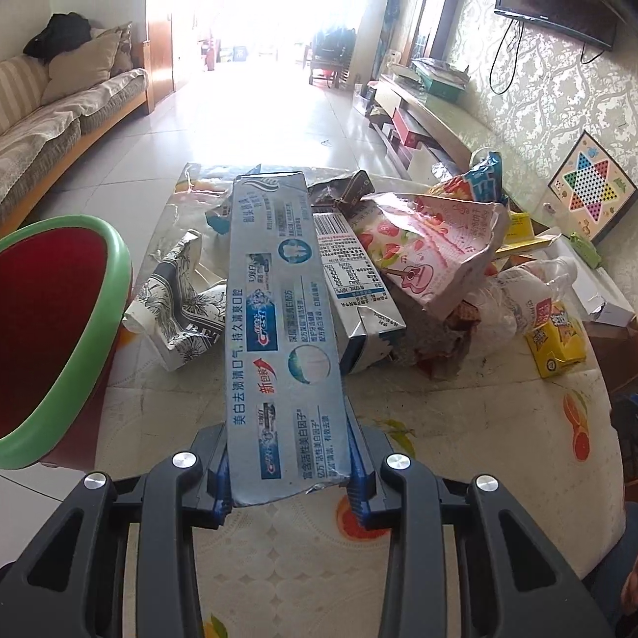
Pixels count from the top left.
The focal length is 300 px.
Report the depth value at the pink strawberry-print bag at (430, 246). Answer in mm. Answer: 160 mm
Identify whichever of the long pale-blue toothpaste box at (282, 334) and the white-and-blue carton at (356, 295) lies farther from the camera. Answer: the white-and-blue carton
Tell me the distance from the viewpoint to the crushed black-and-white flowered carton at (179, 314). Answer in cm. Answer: 18 cm
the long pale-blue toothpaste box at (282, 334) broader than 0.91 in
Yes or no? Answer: yes
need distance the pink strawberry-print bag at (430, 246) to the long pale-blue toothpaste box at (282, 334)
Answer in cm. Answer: 11 cm
